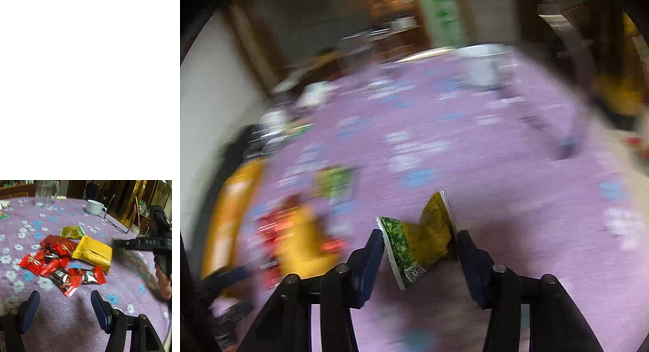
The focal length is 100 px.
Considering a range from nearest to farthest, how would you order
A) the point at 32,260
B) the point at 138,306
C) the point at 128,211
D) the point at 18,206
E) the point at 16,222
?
the point at 32,260 → the point at 138,306 → the point at 16,222 → the point at 18,206 → the point at 128,211

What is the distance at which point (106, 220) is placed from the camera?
437 millimetres

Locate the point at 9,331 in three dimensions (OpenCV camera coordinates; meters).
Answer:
(-0.048, 0.045, 0.040)

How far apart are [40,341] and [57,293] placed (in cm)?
7.8

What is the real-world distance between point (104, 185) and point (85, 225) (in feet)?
11.543

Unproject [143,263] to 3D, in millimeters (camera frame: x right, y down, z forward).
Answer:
(189, -7, 285)

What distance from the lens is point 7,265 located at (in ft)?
0.430

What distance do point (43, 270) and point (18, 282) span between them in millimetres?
46

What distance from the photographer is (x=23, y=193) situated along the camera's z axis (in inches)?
27.90

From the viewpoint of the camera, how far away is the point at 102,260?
184 mm

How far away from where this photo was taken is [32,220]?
10.31 inches

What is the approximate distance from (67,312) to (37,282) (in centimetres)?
6.6

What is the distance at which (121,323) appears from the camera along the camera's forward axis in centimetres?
6.5

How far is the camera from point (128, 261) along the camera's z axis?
26.0 cm

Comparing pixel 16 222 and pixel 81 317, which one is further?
pixel 16 222

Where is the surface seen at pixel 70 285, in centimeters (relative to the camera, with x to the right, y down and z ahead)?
(-2.3, 2.9, 14.8)

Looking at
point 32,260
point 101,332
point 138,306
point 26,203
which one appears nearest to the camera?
point 101,332

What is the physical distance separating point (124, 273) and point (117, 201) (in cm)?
227.9

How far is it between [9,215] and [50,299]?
34.9 cm

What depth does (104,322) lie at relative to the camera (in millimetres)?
72

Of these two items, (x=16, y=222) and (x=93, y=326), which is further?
(x=16, y=222)

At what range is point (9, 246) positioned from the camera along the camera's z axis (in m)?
0.162

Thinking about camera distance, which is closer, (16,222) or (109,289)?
(109,289)
